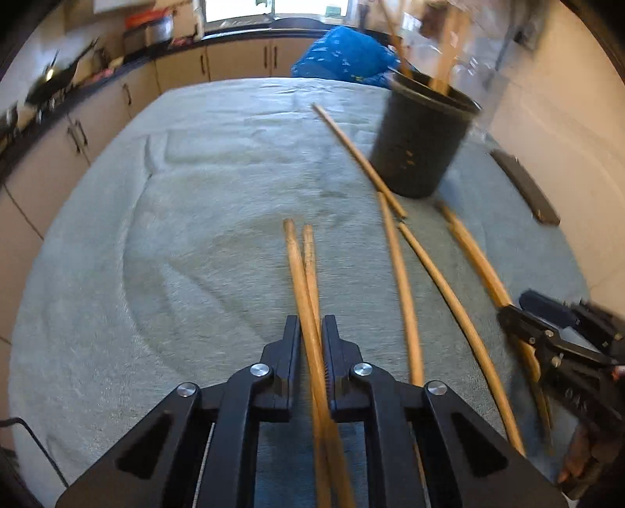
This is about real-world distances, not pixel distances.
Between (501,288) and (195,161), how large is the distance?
0.297 m

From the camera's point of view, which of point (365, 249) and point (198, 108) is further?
point (198, 108)

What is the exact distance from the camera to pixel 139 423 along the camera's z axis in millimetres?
46

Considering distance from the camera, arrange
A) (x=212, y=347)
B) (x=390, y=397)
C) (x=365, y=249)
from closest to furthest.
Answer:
(x=390, y=397) < (x=212, y=347) < (x=365, y=249)

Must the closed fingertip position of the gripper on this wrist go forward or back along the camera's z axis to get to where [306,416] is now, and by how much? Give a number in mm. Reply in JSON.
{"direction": "back", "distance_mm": 26}

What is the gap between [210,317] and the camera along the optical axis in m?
0.128

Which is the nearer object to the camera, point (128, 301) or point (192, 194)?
point (128, 301)

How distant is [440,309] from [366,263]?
0.061 meters

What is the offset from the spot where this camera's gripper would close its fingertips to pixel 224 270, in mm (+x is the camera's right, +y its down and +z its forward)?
(-54, -29, 15)

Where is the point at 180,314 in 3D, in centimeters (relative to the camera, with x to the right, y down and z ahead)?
(-7.8, 3.2, 12.7)

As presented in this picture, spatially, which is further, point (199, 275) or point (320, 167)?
point (320, 167)

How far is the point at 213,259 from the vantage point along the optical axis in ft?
0.488

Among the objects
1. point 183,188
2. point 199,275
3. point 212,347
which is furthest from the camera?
point 183,188

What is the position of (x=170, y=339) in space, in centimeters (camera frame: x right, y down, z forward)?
(-8.2, 4.6, 11.7)

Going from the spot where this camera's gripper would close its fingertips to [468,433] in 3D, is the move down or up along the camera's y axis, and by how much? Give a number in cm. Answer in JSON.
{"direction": "down", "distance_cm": 1.7}

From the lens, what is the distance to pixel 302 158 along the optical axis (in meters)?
0.215

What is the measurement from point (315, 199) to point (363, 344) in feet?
0.373

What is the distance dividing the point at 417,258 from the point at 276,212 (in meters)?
0.109

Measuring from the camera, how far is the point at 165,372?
0.350 ft

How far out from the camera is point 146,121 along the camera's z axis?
0.269m

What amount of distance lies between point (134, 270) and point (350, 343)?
0.495 feet

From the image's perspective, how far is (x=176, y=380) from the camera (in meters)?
0.105

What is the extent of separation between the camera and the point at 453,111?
0.121 m

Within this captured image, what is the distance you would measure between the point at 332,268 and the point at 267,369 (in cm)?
8.7

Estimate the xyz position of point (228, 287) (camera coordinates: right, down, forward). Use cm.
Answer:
(-5.0, 1.6, 14.0)

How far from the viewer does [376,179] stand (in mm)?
199

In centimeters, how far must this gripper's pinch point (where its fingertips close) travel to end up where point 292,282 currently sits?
2.8
